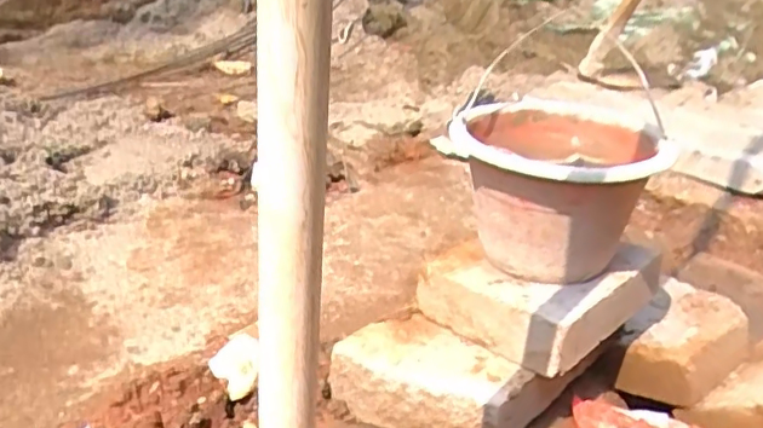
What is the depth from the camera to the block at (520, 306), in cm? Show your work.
Opposite edges: (415, 292), (652, 296)
True size across the view ≈ 30.2 cm
Size in the image = √((652 - 415)² + (296 - 292)²) = 237 px
Focal length ≈ 680 px
Distance from the camera = focal length · true size / size in the image = 680 · 30.2 / 237 = 86.6 cm
